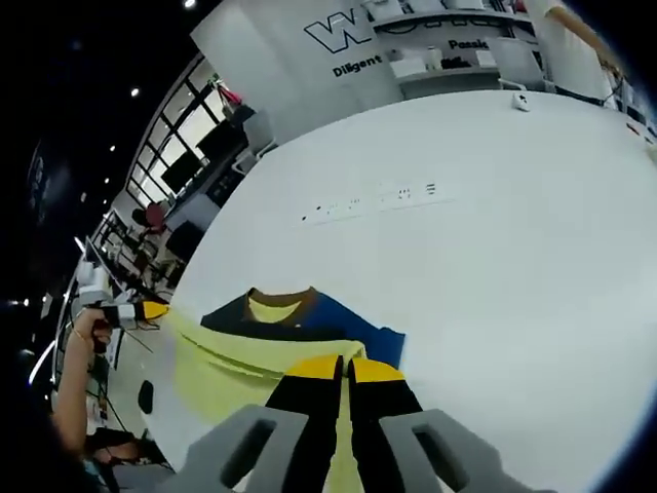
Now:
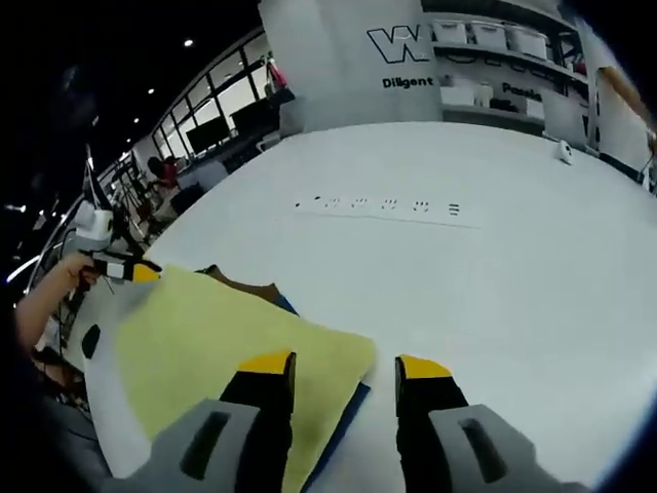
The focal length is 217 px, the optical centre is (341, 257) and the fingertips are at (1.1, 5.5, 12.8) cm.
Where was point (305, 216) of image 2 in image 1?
[309, 227]
